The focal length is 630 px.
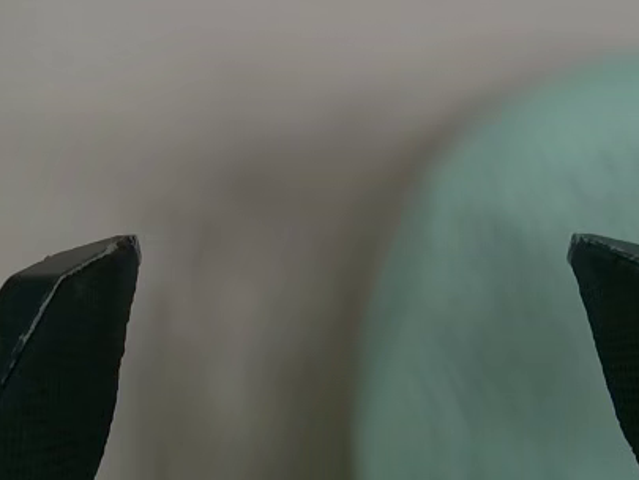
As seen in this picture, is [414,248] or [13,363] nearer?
[13,363]

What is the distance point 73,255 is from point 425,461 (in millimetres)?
73

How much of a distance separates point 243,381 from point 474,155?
0.080m

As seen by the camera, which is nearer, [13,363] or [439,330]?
[13,363]

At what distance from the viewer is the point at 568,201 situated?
0.150 metres

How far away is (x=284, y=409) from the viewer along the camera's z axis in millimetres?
125

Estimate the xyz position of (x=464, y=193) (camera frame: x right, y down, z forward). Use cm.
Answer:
(3.5, -1.1, 15.3)

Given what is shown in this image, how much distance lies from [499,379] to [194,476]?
0.061m

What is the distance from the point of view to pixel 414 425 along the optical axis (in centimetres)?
12.2

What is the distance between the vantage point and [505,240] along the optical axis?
5.67 inches

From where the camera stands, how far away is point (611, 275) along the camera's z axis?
0.091m

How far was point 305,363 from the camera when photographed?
0.130 metres

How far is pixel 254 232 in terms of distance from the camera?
147 millimetres

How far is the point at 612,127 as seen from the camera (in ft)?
0.526

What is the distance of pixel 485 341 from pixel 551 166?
0.170 ft

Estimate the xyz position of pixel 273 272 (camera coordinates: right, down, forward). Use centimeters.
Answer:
(-1.0, 0.7, 14.1)

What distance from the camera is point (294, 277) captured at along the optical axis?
0.461 ft

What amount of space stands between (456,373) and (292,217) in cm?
5.1

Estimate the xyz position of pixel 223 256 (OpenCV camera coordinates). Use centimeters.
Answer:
(-2.2, 0.4, 14.3)
